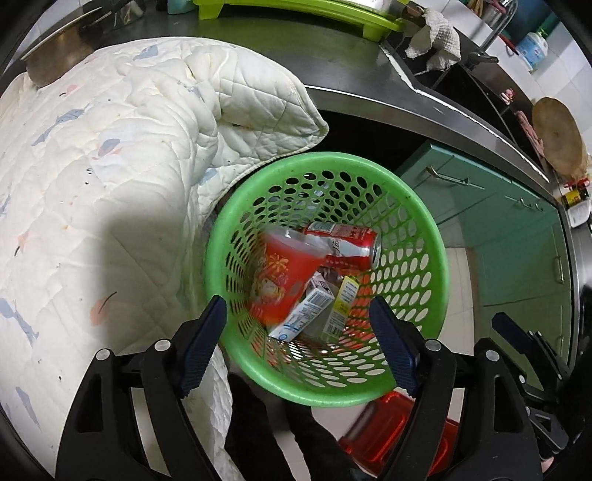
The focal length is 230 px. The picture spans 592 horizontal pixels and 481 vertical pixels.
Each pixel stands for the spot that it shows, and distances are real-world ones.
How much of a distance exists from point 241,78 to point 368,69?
0.180m

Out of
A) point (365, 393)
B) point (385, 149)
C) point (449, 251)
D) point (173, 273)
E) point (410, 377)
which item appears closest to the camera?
point (410, 377)

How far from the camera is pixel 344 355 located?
276mm

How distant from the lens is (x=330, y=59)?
226mm

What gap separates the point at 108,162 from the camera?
11.9 cm

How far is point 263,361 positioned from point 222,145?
262mm

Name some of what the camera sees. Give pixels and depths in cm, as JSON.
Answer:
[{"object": "white quilt", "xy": [111, 167], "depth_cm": 11.8}, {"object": "dented red can", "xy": [346, 246], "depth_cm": 29.8}, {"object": "yellow carton", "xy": [340, 305], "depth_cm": 32.5}, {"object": "red cup", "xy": [285, 281], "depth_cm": 26.8}, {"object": "white carton", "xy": [303, 315], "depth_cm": 31.0}, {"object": "green basket", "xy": [418, 237], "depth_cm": 26.7}]

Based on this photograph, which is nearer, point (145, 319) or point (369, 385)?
point (145, 319)

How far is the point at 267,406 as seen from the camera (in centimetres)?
71.0

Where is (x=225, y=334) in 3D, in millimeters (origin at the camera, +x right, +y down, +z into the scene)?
(-59, 79, 170)

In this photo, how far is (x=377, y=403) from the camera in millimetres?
776

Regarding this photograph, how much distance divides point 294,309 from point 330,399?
0.147 m

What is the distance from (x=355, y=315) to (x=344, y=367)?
0.456 feet

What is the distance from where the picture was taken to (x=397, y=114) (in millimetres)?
229

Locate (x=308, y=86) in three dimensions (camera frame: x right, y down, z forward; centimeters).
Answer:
(1.0, -15.7, 19.8)

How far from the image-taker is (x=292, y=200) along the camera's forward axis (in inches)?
11.68

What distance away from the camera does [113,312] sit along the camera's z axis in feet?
0.316

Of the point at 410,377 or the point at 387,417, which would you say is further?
the point at 387,417
